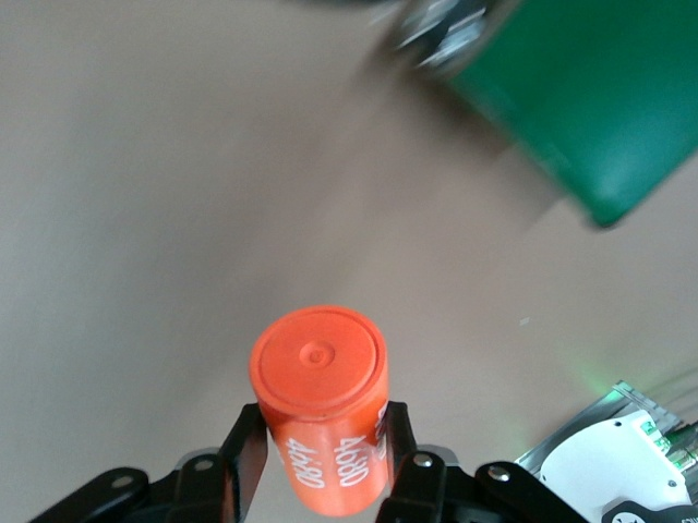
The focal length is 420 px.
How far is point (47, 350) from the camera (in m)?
0.300
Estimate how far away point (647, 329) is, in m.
0.455
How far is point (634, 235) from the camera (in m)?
0.370
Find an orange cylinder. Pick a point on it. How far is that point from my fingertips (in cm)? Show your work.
Where the fingertips would meet: pixel (325, 425), depth ≈ 16.4 cm
Orange cylinder: pixel (322, 418), depth ≈ 13.0 cm
Ahead = object depth − fingertip depth = 13.0 − 16.4 = -3.4 cm
Right of the fingertips ≈ 0.1 cm
Down from the fingertips ≈ -1.5 cm
Distance = √(ahead² + right² + down²) = √((-3.4)² + 0.1² + (-1.5)²) = 3.7 cm
